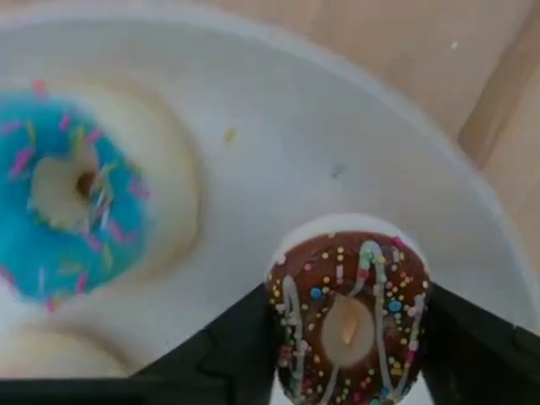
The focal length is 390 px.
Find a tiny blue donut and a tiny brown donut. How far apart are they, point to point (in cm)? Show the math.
Tiny blue donut: pixel (56, 192), depth ≈ 8.9 cm
Tiny brown donut: pixel (348, 284), depth ≈ 8.3 cm
Gap in the image plane ≈ 6.9 cm
Depth gap = 8.9 − 8.3 = 0.6 cm
Total distance = √(gap in the image plane² + depth gap²) = √(6.9² + 0.6²) = 6.9 cm
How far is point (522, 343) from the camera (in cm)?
6.7
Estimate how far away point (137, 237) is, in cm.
8.9
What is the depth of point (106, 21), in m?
0.083
